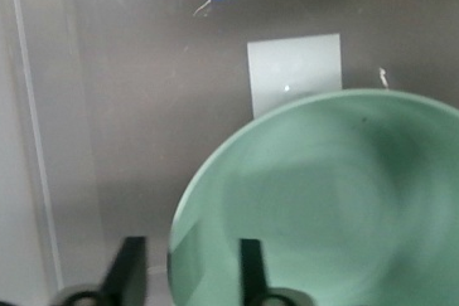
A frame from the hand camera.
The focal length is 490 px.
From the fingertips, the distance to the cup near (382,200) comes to 3.5 inches.
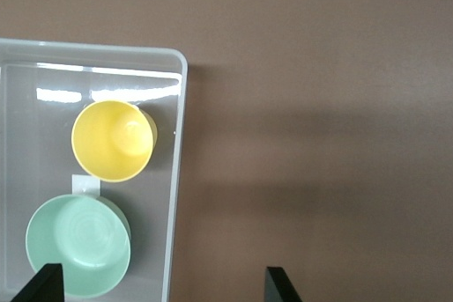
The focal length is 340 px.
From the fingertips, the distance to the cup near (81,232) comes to 11.1 inches.
